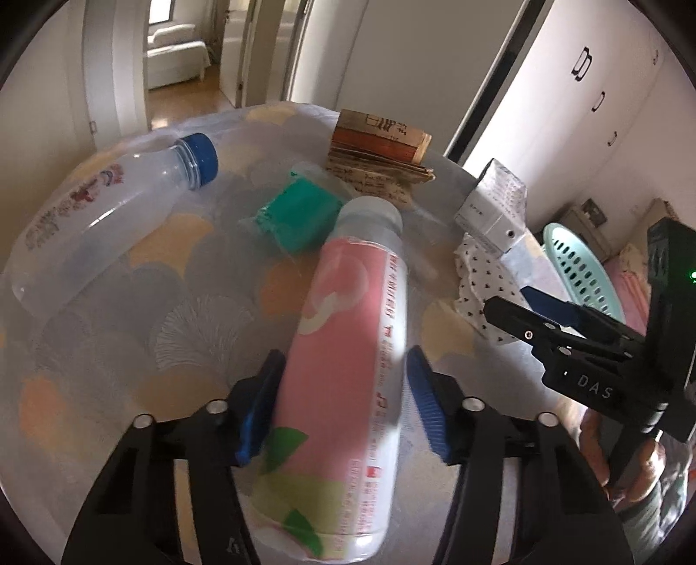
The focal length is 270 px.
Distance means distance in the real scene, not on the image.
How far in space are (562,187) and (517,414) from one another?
1.722 meters

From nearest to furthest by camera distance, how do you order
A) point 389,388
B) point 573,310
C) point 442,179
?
point 389,388
point 573,310
point 442,179

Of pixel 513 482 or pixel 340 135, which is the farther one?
pixel 340 135

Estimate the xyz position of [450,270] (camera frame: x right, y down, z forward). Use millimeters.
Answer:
(76, -12, 189)

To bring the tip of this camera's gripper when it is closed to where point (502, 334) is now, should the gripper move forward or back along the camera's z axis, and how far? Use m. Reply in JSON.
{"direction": "forward", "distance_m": 0.033}

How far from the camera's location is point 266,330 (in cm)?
12.9

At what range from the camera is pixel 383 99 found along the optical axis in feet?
2.146

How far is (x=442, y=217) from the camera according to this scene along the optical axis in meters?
0.221

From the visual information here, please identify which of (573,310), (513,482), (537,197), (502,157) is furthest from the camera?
(537,197)

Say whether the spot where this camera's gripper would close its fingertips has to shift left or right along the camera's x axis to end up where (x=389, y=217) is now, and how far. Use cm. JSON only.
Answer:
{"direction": "right", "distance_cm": 2.2}

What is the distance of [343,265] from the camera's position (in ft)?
0.363

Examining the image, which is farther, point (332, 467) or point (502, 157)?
point (502, 157)

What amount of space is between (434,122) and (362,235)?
598 mm

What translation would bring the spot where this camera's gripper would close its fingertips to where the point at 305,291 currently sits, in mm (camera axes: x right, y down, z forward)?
(-23, -32, 17)

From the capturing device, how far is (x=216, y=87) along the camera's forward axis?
2.074 meters

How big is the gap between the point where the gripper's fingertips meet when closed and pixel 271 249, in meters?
0.077

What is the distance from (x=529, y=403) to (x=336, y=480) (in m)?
0.159

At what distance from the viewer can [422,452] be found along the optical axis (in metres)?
0.116

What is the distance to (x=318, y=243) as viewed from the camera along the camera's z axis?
0.515 feet

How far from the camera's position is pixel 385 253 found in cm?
11.7

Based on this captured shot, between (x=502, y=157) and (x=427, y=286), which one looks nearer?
(x=427, y=286)

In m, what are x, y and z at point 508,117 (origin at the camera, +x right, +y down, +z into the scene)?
(0.370, -0.393, 0.444)

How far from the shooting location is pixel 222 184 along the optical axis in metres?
0.171

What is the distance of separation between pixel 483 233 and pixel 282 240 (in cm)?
15.5

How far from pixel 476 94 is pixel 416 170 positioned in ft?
1.460

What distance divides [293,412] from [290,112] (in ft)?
0.952

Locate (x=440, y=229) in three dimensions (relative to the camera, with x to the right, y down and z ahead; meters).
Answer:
(0.077, -0.048, 0.211)
